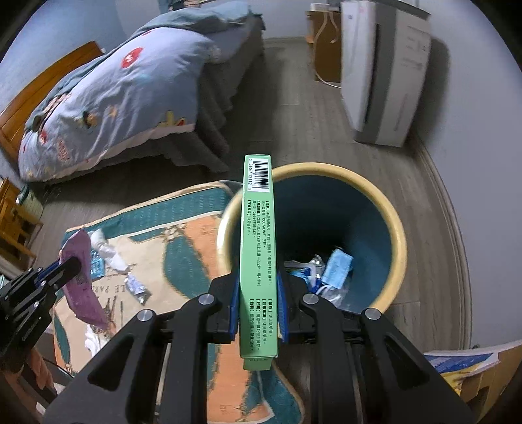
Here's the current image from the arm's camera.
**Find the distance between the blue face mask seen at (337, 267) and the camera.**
14.7 inches

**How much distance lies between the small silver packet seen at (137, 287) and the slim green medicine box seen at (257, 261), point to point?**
10.6 inches

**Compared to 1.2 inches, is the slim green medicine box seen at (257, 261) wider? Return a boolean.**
false

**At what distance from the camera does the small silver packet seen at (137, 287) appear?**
10.3 inches

